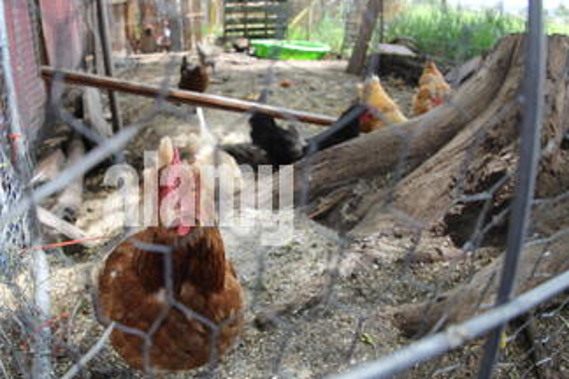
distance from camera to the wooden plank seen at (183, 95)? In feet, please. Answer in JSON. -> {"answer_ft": 12.3}
